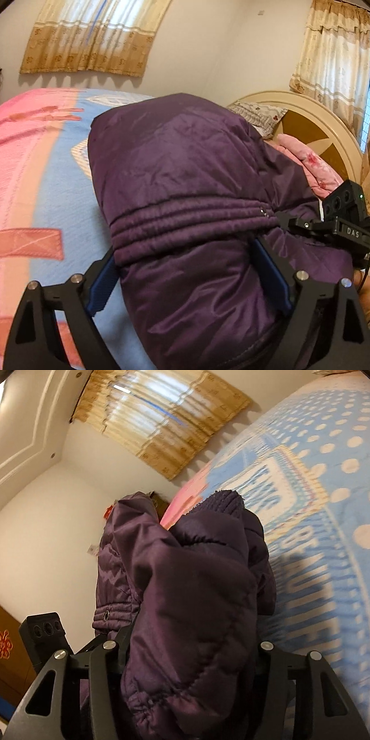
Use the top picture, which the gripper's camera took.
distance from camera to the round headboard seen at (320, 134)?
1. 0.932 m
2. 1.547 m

1.

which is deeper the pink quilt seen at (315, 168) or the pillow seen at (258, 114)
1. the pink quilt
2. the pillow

2.

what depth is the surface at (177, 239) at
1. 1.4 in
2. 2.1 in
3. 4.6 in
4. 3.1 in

4.

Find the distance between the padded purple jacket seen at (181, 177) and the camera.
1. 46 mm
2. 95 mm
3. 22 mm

2.

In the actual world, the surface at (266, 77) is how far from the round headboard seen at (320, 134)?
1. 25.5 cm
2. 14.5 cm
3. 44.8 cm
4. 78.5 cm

4.

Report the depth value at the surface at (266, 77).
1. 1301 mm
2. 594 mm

1.

